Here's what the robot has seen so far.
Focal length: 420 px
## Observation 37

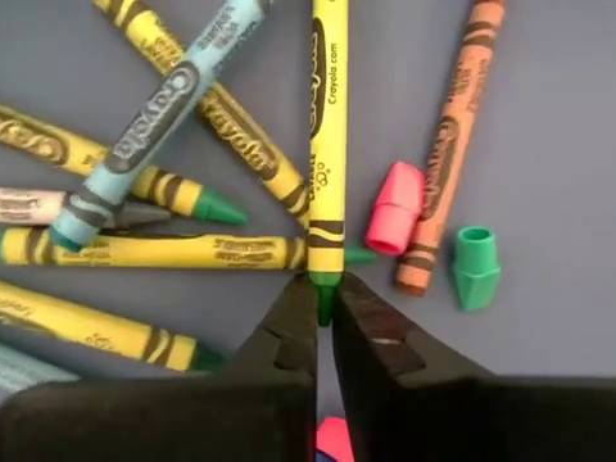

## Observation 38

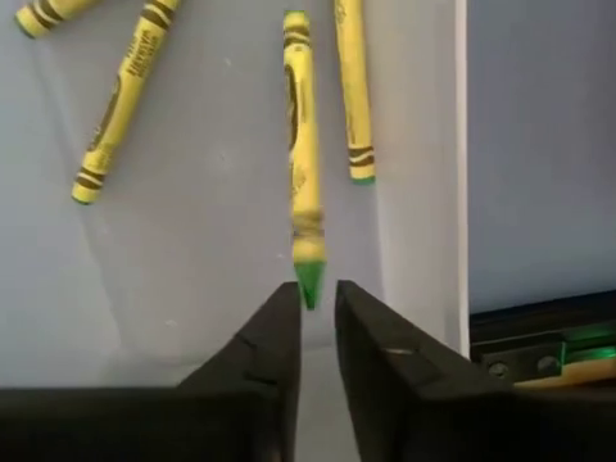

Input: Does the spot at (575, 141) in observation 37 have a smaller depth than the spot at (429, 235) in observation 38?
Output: Yes
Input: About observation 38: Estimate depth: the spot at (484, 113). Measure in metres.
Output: Approx. 0.156m
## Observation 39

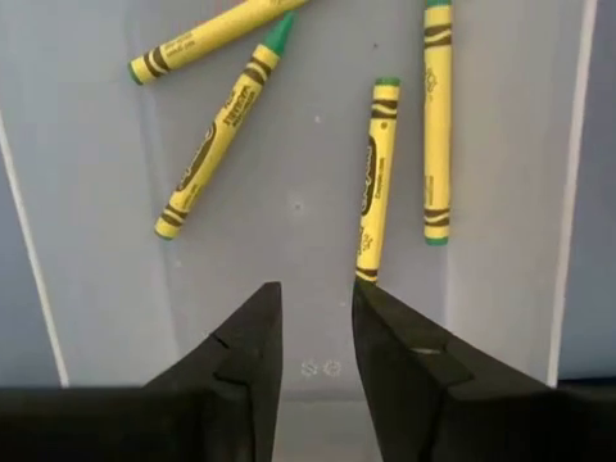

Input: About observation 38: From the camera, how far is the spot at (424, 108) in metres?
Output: Approx. 0.153m
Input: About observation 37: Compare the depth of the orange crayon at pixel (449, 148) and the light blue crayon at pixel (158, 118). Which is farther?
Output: The orange crayon
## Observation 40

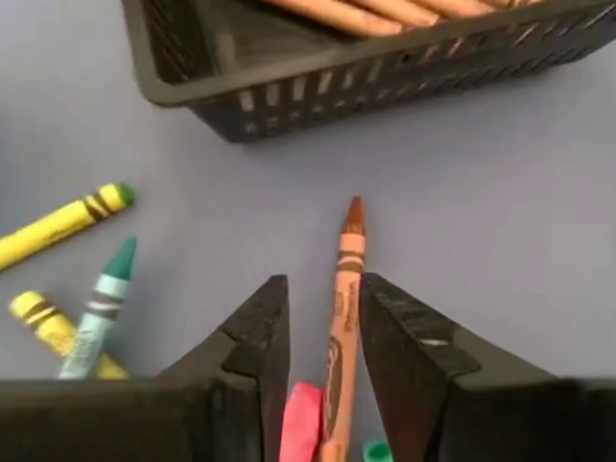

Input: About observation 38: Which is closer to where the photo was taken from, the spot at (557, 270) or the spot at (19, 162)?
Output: The spot at (19, 162)
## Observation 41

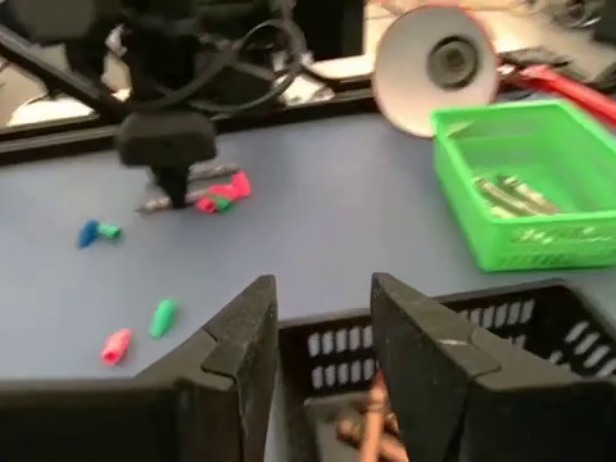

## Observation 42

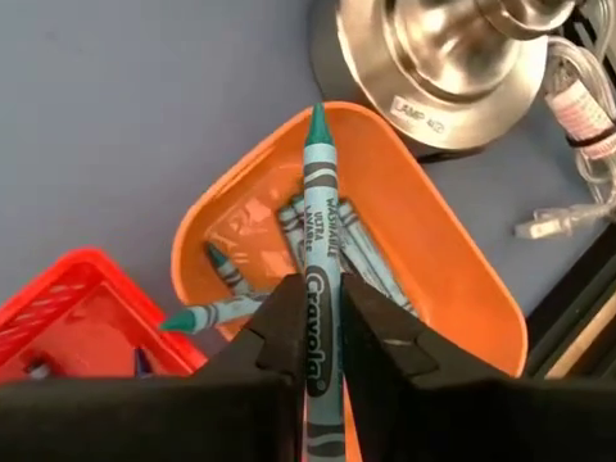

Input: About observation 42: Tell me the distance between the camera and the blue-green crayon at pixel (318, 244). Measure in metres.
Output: Approx. 0.098m
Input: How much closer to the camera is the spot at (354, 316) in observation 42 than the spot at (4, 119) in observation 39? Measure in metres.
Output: 0.069m
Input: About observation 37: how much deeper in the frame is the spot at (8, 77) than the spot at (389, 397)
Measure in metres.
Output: Approx. 0.032m
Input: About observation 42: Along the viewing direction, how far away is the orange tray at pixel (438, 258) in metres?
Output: Approx. 0.201m
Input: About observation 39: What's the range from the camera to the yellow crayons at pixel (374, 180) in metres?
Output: Approx. 0.149m
